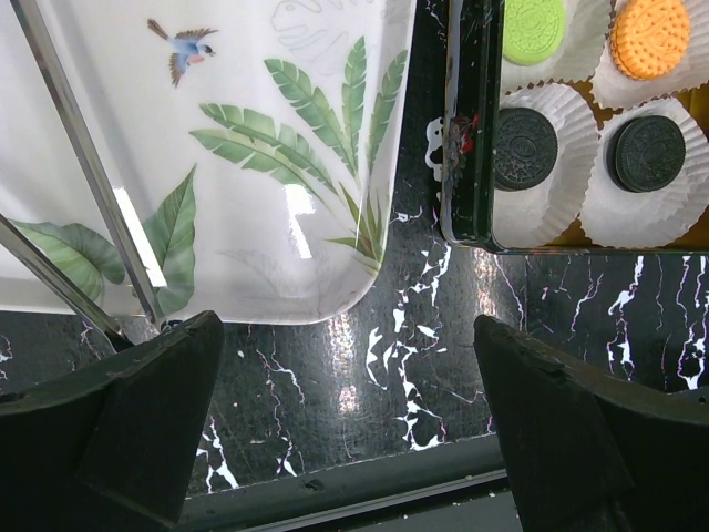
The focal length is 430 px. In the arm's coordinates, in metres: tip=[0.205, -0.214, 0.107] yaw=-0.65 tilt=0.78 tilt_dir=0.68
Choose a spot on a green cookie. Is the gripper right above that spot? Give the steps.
Green cookie: pixel (535, 22)
Spot straight below the gripper: (313, 285)
Gap right in the image ~ 0.122 m
Gap up in the image ~ 0.147 m
Image right, in the arm's axes = (cos(yaw), sin(yaw)) = (cos(-0.65), sin(-0.65)) = (0.796, -0.605)
Image up, in the arm's axes = (-sin(yaw), cos(yaw)) = (0.605, 0.796)
Move = gap right * image right + gap up * image up = 0.122 * (0.796, -0.605) + 0.147 * (0.605, 0.796) = (0.186, 0.043) m
Goal = tip + move = (0.205, -0.214) + (0.186, 0.043) = (0.391, -0.171) m
Length of the move = sqrt(0.186**2 + 0.043**2) = 0.191 m
Lined up (within 0.02 m)? 0.191 >= 0.02, so no
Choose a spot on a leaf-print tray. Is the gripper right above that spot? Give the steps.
Leaf-print tray: pixel (242, 119)
Spot straight below the gripper: (313, 285)
Gap right in the image ~ -0.037 m
Gap up in the image ~ 0.086 m
Image right, in the arm's axes = (cos(yaw), sin(yaw)) = (cos(-0.65), sin(-0.65)) = (0.796, -0.605)
Image up, in the arm's axes = (-sin(yaw), cos(yaw)) = (0.605, 0.796)
Move = gap right * image right + gap up * image up = -0.037 * (0.796, -0.605) + 0.086 * (0.605, 0.796) = (0.023, 0.091) m
Goal = tip + move = (0.205, -0.214) + (0.023, 0.091) = (0.228, -0.123) m
Length of the move = sqrt(0.023**2 + 0.091**2) = 0.094 m
Lined up (within 0.02 m)? 0.094 >= 0.02, so no
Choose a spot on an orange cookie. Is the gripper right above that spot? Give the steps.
Orange cookie: pixel (650, 30)
Spot straight below the gripper: (313, 285)
Gap right in the image ~ 0.196 m
Gap up in the image ~ 0.149 m
Image right, in the arm's axes = (cos(yaw), sin(yaw)) = (cos(-0.65), sin(-0.65)) = (0.796, -0.605)
Image up, in the arm's axes = (-sin(yaw), cos(yaw)) = (0.605, 0.796)
Move = gap right * image right + gap up * image up = 0.196 * (0.796, -0.605) + 0.149 * (0.605, 0.796) = (0.246, 0.000) m
Goal = tip + move = (0.205, -0.214) + (0.246, 0.000) = (0.451, -0.214) m
Length of the move = sqrt(0.246**2 + 0.000**2) = 0.246 m
Lined up (within 0.02 m)? 0.246 >= 0.02, so no
